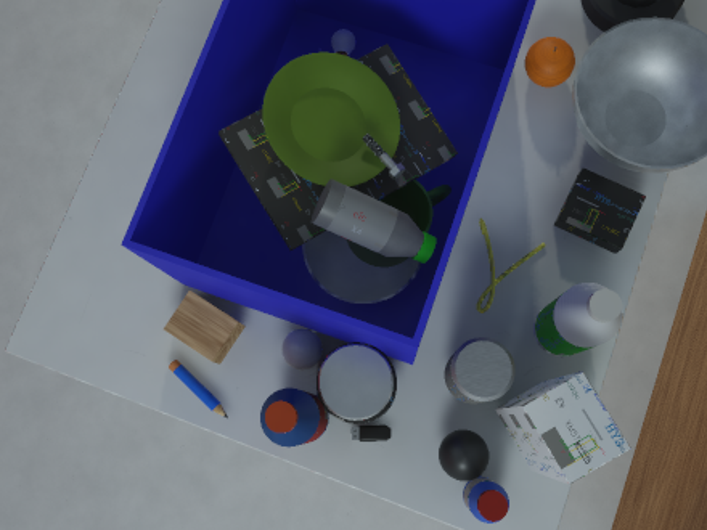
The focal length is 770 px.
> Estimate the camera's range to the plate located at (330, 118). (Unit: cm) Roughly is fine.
I'd estimate 81 cm.
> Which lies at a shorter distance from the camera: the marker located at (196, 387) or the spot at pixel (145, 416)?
Pretty sure it's the marker located at (196, 387).
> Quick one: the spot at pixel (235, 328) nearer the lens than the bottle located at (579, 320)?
No.
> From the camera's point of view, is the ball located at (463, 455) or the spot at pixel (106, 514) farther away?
The more distant is the spot at pixel (106, 514).
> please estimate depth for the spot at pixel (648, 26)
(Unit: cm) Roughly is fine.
That's 91 cm.
